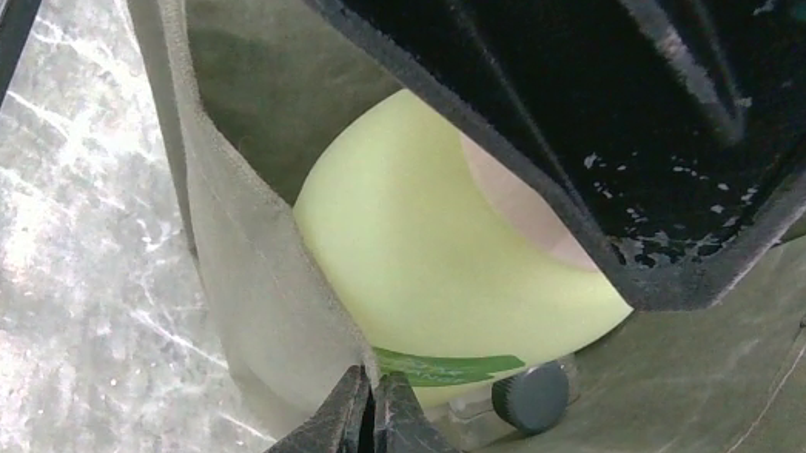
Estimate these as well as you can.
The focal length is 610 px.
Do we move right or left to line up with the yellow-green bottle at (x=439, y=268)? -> right
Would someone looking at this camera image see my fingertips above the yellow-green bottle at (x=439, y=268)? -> no
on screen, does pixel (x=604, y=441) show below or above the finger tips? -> below
